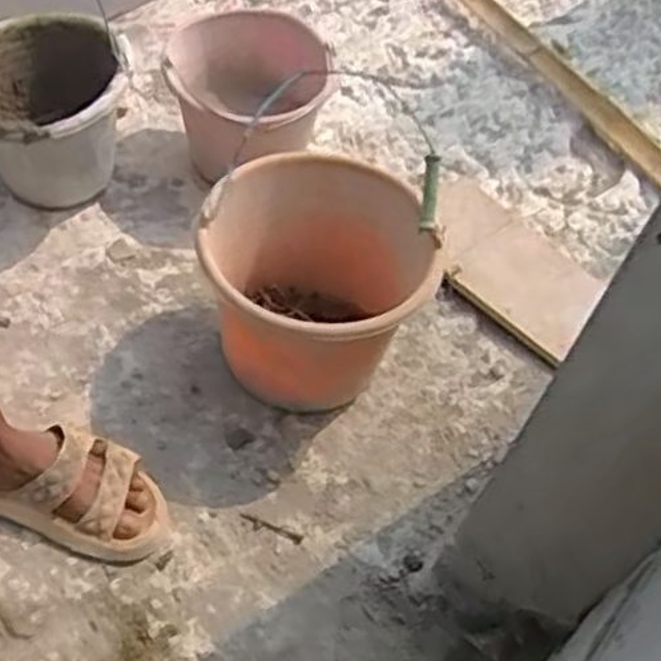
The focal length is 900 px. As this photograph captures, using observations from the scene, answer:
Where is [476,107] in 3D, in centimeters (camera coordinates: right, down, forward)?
(22.5, -35.0, 153.5)

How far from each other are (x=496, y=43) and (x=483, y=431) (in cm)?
83.3

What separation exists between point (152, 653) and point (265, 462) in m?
0.259

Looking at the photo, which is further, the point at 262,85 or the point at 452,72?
the point at 452,72

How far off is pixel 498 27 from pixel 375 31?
0.213 m

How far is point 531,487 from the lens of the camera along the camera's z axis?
770 mm

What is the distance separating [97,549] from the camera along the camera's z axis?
34.54 inches

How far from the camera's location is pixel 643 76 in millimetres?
1674

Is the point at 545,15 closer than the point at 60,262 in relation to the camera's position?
No

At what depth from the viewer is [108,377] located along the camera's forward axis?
103.8 centimetres

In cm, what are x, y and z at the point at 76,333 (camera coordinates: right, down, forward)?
(-31.1, 0.3, 107.5)

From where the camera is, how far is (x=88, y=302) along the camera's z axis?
3.668 ft

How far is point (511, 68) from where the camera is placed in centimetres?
161.7

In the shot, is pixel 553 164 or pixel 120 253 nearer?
pixel 120 253

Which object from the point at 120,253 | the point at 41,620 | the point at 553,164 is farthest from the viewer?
the point at 553,164

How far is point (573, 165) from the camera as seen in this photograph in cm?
147.5

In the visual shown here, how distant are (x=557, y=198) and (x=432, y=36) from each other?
43.6 centimetres

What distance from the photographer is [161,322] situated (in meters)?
1.122

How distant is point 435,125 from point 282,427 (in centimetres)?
65.0

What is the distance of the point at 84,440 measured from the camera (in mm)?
915

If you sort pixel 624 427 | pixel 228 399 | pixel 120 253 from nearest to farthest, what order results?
pixel 624 427 < pixel 228 399 < pixel 120 253

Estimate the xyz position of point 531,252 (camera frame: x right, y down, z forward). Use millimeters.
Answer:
(264, -100, 1278)

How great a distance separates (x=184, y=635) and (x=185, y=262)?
0.522m
